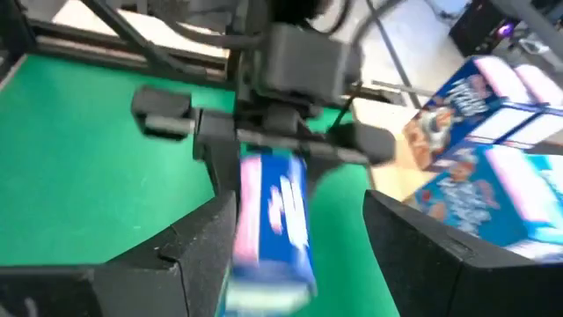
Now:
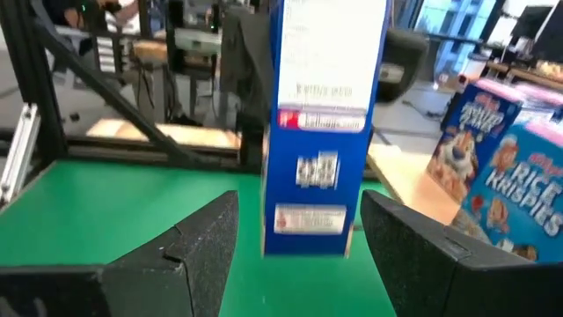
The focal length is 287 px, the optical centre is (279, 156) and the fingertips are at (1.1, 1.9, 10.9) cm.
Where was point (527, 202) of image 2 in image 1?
[461, 215]
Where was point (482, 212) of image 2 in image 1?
[426, 205]
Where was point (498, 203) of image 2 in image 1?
[440, 206]
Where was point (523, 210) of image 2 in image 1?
[454, 218]
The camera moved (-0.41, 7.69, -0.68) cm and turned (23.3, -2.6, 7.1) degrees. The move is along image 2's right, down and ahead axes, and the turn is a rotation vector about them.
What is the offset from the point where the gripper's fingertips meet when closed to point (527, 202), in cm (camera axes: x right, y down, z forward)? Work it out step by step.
Match in image 1: (461, 215)
Lens distortion: small
Without the rotation = (461, 215) rotated by (-23.3, 2.6, -7.1) degrees = (530, 329)
Shift in y = 329 - 202 = 127 px
Pixels from centre = 329 - 156 = 173 px
Depth = (focal length * move down - pixels from centre * move ahead) / shift = (287 * 7.69 - 173 * (-0.68)) / 127 = (2207.03 - (-117.64)) / 127 = 2324.67 / 127 = 18.3 cm
Right of the camera ≈ 16.1 cm
Down from the camera ≈ 3.0 cm
Offset = (right, down, depth) - fingertips = (16.1, 3.0, 18.3) - (1.1, 1.9, 10.9) = (15.0, 1.1, 7.4) cm
If I closed now, would that point be between the fingertips? no
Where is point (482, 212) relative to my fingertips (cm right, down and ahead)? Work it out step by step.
Match in image 1: (426, 205)
Lens distortion: small
Without the rotation = (426, 205) rotated by (-23.3, 2.6, -7.1) degrees = (483, 320)
Shift in y = 320 - 212 = 108 px
Pixels from centre = 320 - 156 = 164 px
Depth = (focal length * move down - pixels from centre * move ahead) / shift = (287 * 7.69 - 164 * (-0.68)) / 108 = (2207.03 - (-111.52)) / 108 = 2318.55 / 108 = 21.5 cm
Right of the camera ≈ 15.5 cm
Down from the camera ≈ 4.3 cm
Offset = (right, down, depth) - fingertips = (15.5, 4.3, 21.5) - (1.1, 1.9, 10.9) = (14.4, 2.4, 10.6) cm
If I closed now, would that point be between the fingertips? no
